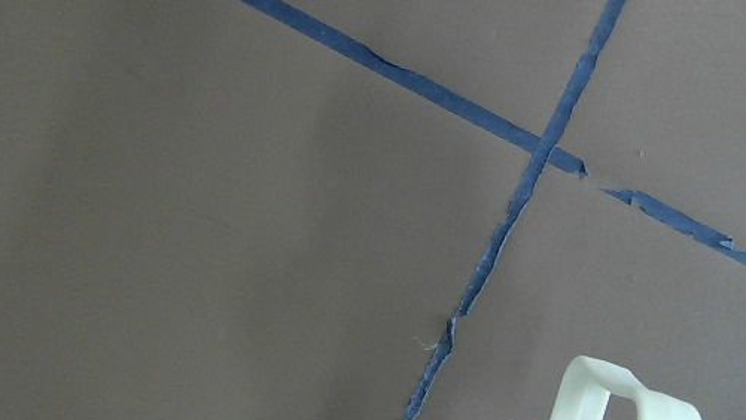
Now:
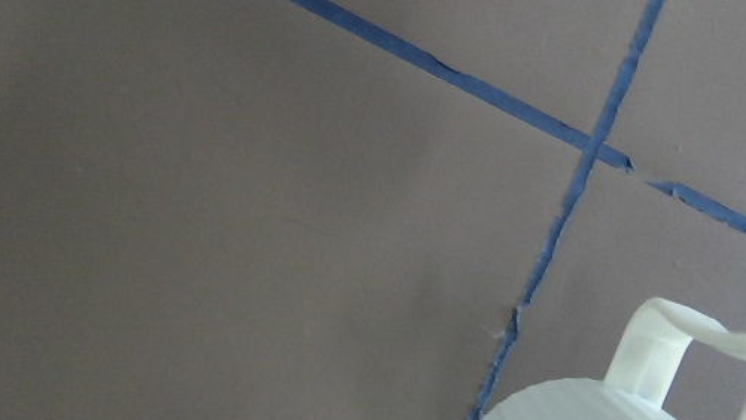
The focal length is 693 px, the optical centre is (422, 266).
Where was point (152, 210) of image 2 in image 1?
out of view
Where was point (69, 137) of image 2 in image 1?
out of view
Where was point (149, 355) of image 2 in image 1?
out of view
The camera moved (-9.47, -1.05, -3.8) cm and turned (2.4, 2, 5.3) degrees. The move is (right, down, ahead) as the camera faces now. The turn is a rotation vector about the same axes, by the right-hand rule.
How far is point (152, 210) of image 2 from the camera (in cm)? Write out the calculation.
Same point in image 1: out of view, so can't triangulate
Depth ≈ 38.0 cm
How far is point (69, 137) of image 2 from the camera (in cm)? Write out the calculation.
Same point in image 1: out of view, so can't triangulate
Depth ≈ 37.1 cm
